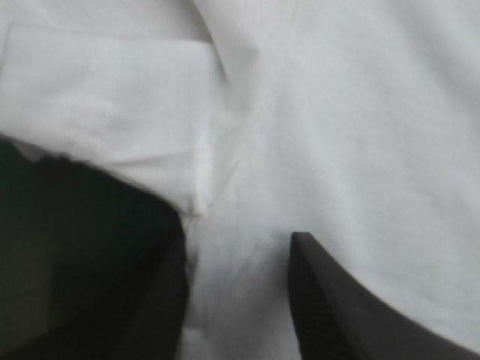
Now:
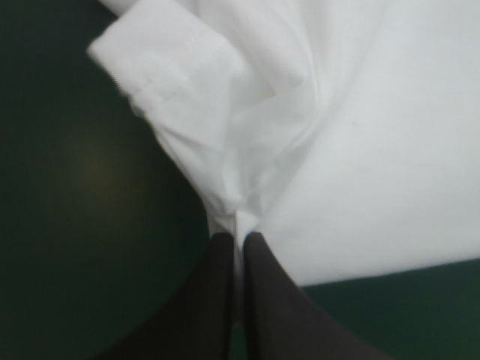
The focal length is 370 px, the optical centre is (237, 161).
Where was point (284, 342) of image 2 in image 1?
on the gripper
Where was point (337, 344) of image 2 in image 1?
on the gripper
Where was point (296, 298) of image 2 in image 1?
on the gripper
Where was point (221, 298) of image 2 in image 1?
on the gripper
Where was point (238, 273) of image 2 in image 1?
on the gripper
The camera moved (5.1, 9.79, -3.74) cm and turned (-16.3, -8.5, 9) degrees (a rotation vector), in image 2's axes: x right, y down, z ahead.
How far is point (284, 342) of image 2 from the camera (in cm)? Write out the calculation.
Match in image 1: it moves with the camera, so can't triangulate
Depth: about 6.3 cm
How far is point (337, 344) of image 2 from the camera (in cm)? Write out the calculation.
Match in image 1: it moves with the camera, so can't triangulate
Depth: about 6.2 cm
